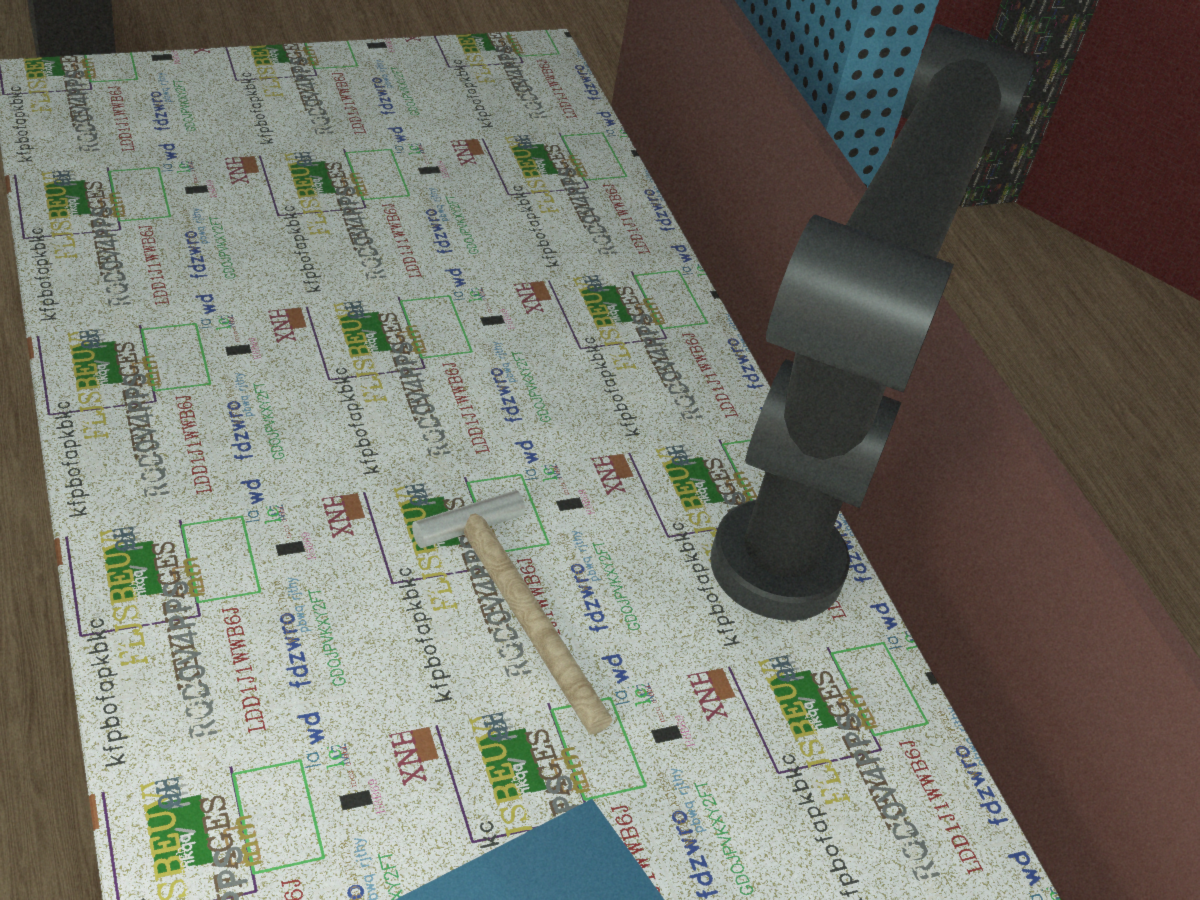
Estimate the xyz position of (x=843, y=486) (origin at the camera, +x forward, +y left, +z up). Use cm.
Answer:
(139.1, -21.6, -3.2)

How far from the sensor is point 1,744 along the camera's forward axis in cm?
219.1

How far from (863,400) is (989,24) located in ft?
7.47

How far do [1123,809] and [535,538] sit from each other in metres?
0.60

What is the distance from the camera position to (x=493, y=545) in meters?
1.50

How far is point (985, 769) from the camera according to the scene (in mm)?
1433

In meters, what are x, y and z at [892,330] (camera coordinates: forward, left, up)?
(1.139, -0.212, 0.087)

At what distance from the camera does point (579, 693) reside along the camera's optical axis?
4.586 ft

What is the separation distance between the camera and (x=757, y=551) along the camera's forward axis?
1.51 metres

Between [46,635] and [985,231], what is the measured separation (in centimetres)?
209.7

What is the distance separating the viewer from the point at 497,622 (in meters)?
1.47

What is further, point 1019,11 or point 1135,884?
point 1019,11

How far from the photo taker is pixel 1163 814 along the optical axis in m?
1.35

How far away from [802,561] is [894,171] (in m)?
0.39

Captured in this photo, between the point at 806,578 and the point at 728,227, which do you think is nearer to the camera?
the point at 806,578

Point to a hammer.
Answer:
(517, 594)

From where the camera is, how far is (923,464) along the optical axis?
1646 mm

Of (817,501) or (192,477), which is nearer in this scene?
(817,501)
